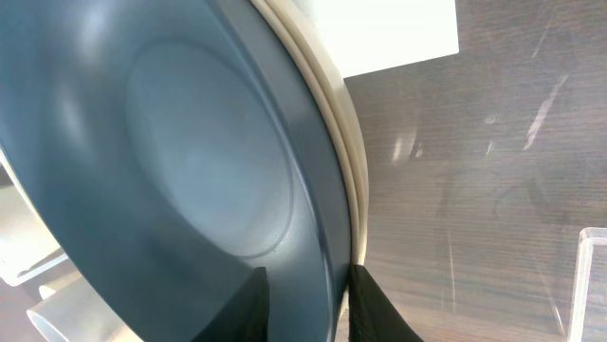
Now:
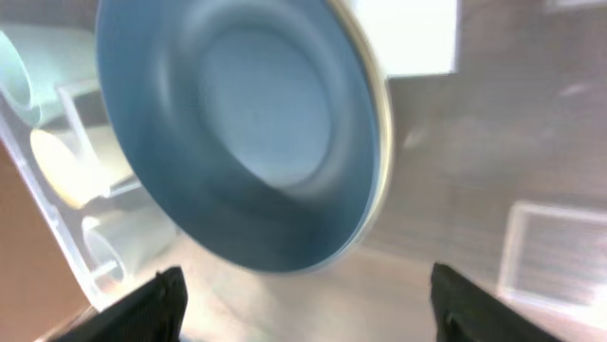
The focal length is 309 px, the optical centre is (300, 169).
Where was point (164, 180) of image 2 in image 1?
[89, 251]
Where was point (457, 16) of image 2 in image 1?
out of view
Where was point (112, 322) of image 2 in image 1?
on the gripper
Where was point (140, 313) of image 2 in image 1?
on the gripper
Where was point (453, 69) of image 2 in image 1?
[452, 49]
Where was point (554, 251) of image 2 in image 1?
out of view
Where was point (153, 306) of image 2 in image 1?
on the gripper
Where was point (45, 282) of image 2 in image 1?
out of view
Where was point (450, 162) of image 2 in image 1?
[465, 182]
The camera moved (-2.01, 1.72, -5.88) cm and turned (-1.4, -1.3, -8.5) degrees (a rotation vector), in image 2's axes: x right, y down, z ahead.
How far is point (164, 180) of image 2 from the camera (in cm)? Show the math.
In image 1: (89, 251)
Lens distortion: small
With the camera's turn undone = (89, 251) rotated by (1.4, 1.3, 8.5) degrees = (91, 211)
Disparity in x = 91 − 164 = -73 px
Pixels from centre = 91 − 300 = -209 px
Depth = (focal length × move right − pixels from centre × move ahead) ÷ disparity = (309 × (-2.01) − (-209) × (-5.88)) ÷ (-73) = (-621.09 − 1228.92) ÷ (-73) = -1850.01 ÷ (-73) = 25.3 cm
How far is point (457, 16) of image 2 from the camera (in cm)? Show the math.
In image 1: out of view, so can't triangulate
Depth ≈ 15.9 cm
